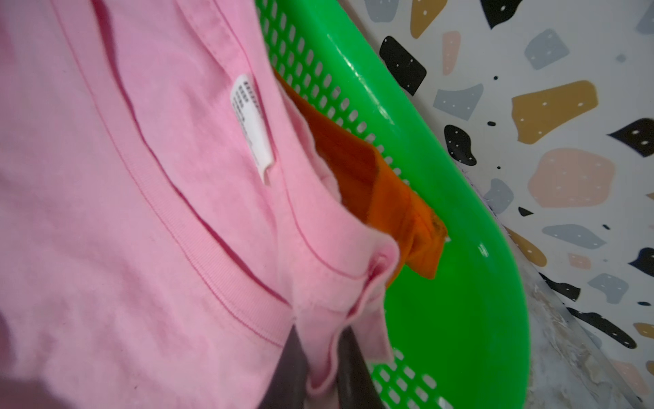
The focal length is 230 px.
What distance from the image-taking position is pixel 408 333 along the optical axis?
144 millimetres

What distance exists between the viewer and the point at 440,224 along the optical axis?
0.110m

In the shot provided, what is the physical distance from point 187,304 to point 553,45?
263 millimetres

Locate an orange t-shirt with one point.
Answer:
(353, 159)

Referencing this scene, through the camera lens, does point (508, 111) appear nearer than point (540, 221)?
Yes

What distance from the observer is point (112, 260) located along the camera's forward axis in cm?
10.5

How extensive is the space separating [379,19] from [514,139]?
164 millimetres

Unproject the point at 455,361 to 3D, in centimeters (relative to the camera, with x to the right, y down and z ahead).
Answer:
(7.0, 7.7, 11.9)

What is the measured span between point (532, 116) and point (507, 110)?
0.060 ft

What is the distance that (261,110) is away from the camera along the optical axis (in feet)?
0.304

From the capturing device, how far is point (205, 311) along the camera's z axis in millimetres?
104

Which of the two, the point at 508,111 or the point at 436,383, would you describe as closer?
the point at 436,383

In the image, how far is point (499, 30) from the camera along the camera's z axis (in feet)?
0.548

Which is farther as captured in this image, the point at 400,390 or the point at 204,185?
the point at 400,390

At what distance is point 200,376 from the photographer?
10.4 centimetres

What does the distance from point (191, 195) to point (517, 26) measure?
0.231 meters

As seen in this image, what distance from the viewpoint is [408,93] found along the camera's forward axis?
0.819 feet

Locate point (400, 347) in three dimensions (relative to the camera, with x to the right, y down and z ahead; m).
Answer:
(0.050, 0.085, 0.144)
